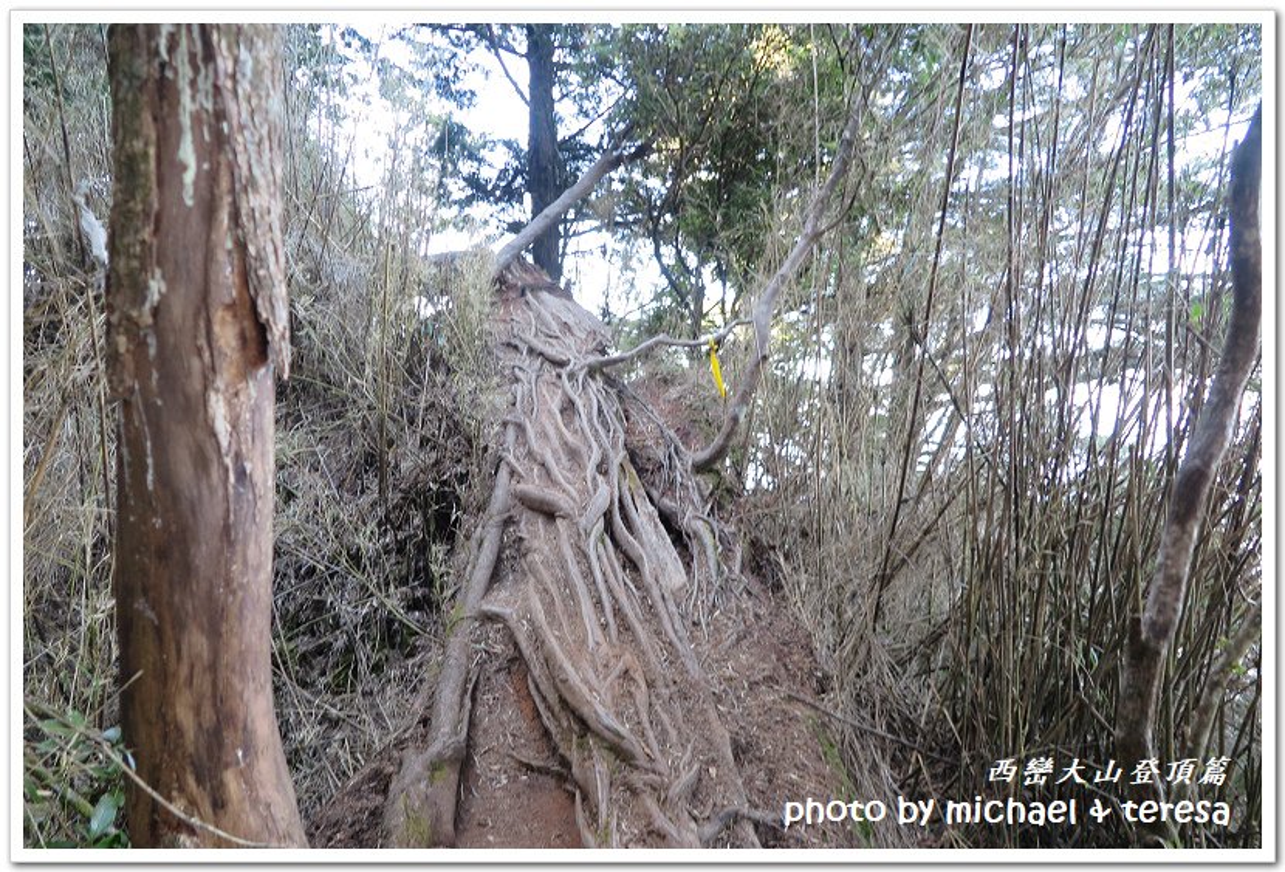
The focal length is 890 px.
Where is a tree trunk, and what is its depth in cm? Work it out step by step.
Pixel: (200, 428)
Edge pixels: (188, 25), (206, 843)
Size in the image = sqrt((206 - 188)**2 + (843 - 25)**2) = 818 px
True size ~ 161.4 cm
Distance from the camera = focal length * true size / size in the image = 890 * 161.4 / 818 = 175.6 cm
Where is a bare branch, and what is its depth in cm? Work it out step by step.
Pixel: (1195, 460)
Edge pixels: (1130, 758), (1261, 107)
Size in the image = sqrt((1261 - 1130)**2 + (758 - 107)**2) = 664 px
True size ~ 139.4 cm
Distance from the camera = focal length * true size / size in the image = 890 * 139.4 / 664 = 186.8 cm
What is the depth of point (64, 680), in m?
2.320
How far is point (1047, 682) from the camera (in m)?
2.191
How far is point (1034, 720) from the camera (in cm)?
219.6
